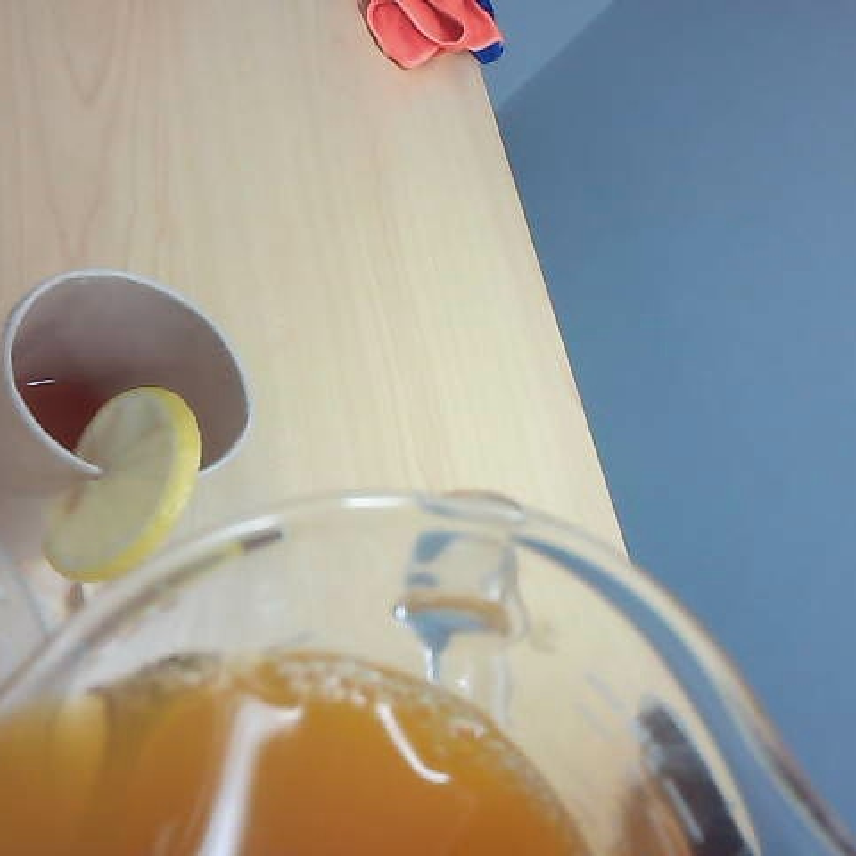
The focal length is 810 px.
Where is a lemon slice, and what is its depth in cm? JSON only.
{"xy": [115, 518], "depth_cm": 22.0}
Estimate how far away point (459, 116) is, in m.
0.728
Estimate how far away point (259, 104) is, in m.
0.515
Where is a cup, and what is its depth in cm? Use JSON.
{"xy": [98, 334], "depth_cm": 27.8}
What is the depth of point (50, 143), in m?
0.381
